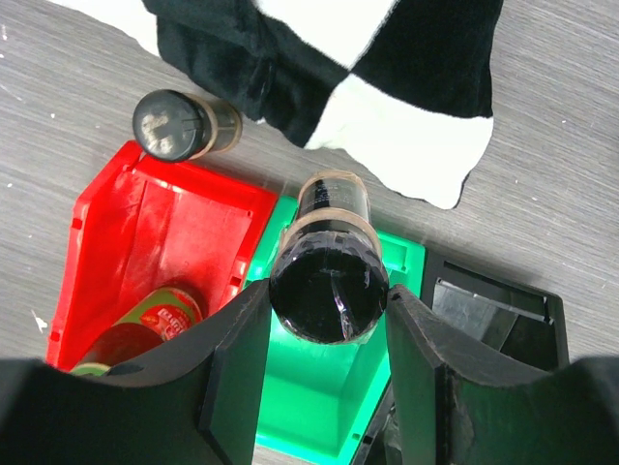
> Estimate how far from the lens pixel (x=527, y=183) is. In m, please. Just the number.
0.334
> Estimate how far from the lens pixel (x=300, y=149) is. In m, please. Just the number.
0.342
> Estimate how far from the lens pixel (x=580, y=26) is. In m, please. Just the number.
0.303
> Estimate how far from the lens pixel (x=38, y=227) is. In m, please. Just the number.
0.375
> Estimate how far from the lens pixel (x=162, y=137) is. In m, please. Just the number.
0.242
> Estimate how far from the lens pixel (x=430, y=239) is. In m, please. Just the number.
0.352
